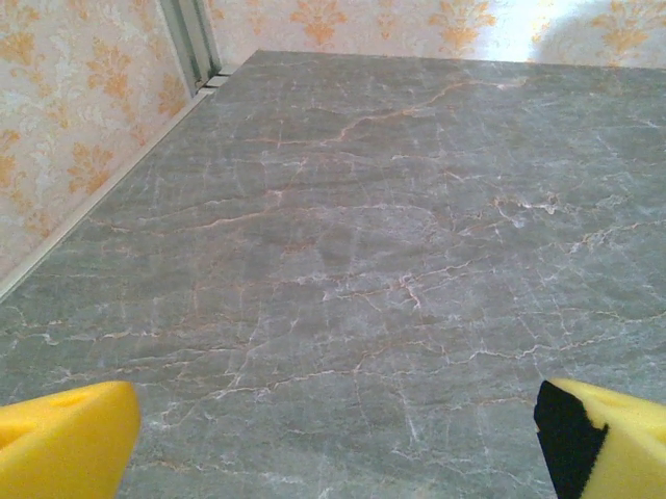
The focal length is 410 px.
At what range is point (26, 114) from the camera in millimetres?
312

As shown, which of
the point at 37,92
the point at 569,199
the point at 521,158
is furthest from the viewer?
the point at 37,92

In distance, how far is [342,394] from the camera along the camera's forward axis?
0.182 meters

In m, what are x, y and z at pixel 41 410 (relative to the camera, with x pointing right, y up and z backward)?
(-0.054, -0.030, -0.076)

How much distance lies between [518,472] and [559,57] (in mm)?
384

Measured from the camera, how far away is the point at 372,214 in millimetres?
262

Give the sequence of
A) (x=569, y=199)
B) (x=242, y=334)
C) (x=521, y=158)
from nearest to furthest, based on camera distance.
(x=242, y=334)
(x=569, y=199)
(x=521, y=158)

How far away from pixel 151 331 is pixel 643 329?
243mm

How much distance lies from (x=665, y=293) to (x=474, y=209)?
106 millimetres

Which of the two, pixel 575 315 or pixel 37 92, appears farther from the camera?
pixel 37 92

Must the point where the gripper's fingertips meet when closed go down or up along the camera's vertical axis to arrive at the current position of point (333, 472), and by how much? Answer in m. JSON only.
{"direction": "down", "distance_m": 0.053}

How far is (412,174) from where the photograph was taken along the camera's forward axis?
0.287 metres

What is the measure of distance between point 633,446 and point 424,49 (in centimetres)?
42.8

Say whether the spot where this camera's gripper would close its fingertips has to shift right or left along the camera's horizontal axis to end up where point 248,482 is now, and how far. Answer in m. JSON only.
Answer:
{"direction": "left", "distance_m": 0.033}

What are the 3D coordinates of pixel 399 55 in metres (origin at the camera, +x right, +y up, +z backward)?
(0.075, 0.205, -0.427)

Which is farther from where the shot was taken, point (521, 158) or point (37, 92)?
point (37, 92)

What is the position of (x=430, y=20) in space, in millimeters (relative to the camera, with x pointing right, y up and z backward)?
(100, 225, -397)

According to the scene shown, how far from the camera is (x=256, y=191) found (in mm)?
288

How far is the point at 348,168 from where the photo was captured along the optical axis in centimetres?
29.7

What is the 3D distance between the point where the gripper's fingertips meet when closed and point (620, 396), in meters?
0.059

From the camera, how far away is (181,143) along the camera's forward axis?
0.339 m

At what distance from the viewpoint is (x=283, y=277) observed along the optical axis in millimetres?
232

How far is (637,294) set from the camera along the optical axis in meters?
0.205

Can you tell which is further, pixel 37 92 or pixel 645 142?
pixel 37 92

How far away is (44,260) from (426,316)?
23.7 centimetres

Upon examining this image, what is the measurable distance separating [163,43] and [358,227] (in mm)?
341

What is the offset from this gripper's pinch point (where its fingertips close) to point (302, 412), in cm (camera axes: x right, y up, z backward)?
(-1.2, -3.6, -8.5)
